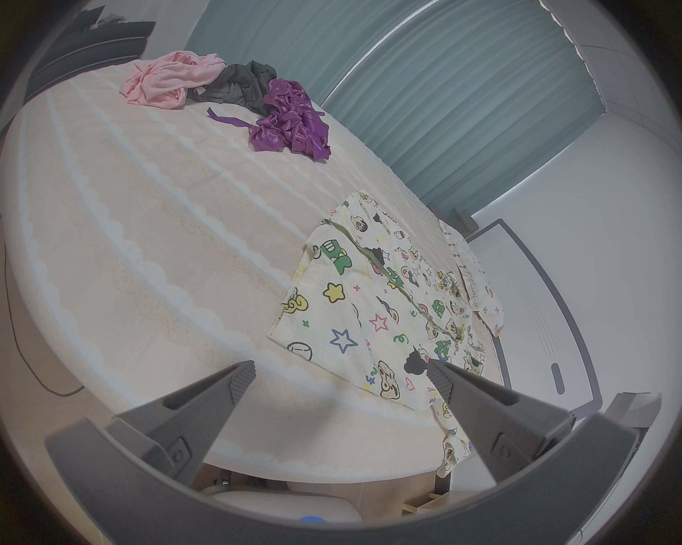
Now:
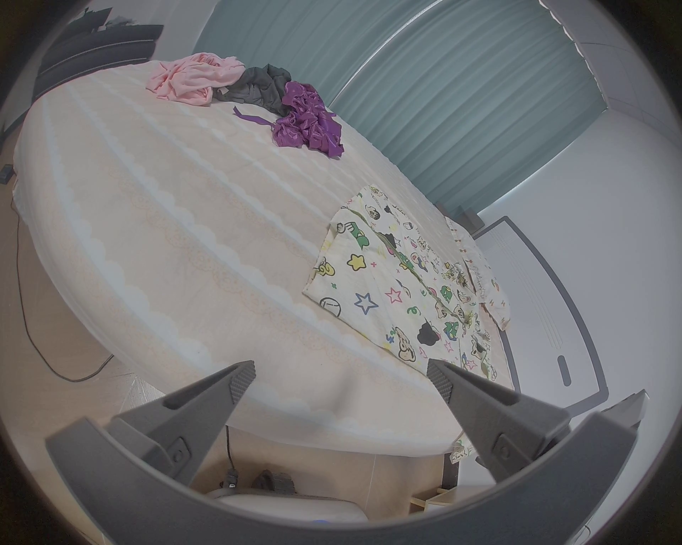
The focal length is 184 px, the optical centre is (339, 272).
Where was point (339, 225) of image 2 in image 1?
[314, 248]
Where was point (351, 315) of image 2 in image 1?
[324, 358]
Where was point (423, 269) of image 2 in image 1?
[414, 284]
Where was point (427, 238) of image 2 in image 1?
[419, 246]
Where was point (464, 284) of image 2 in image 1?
[457, 295]
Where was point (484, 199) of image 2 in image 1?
[479, 201]
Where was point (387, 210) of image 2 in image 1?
[376, 219]
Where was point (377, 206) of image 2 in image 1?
[364, 215]
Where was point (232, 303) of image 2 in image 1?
[185, 357]
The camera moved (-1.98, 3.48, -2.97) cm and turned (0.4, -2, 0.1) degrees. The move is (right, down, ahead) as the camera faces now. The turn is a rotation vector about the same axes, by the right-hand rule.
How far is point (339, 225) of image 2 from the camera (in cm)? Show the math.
Match in image 1: (314, 248)
Lens distortion: small
Without the rotation = (314, 248) rotated by (-0.4, 2, -0.1) degrees = (320, 249)
Parallax in y = 249 − 225 = 24 px
Pixels from centre = 249 − 272 = -23 px
Depth = (focal length × move down − pixels from centre × move ahead) / parallax = (184 × 3.48 − (-23) × (-2.97)) / 24 = (640.32 − 68.31) / 24 = 572.01 / 24 = 23.8 cm
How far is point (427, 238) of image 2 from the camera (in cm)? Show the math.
Match in image 1: (419, 246)
Lens distortion: small
Without the rotation = (419, 246) rotated by (-0.4, 2, -0.1) degrees = (427, 247)
Parallax in y = 247 − 238 = 9 px, too small to triangulate
Depth by eye ≈ 59.7 cm
